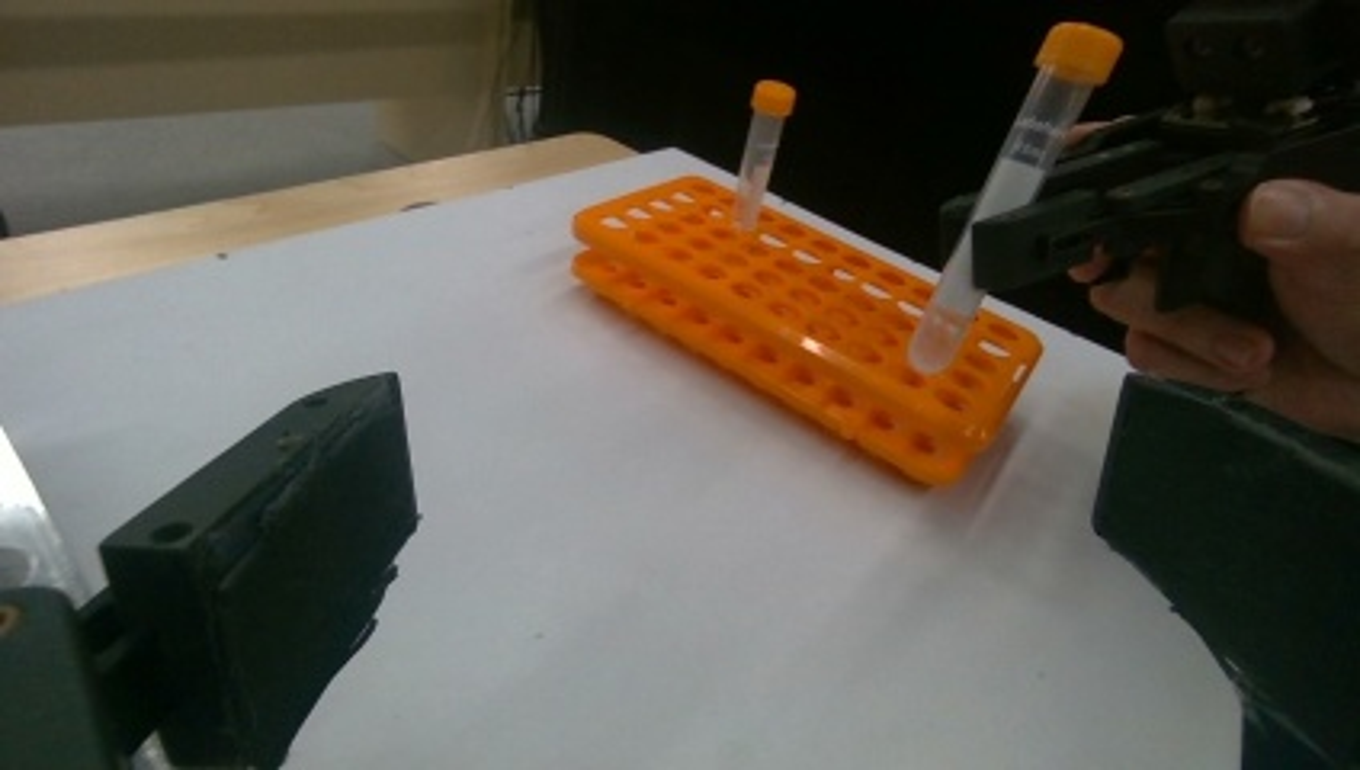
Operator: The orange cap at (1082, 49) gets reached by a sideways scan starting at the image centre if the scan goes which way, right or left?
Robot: right
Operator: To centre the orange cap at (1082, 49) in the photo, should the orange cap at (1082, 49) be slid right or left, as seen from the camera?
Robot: left
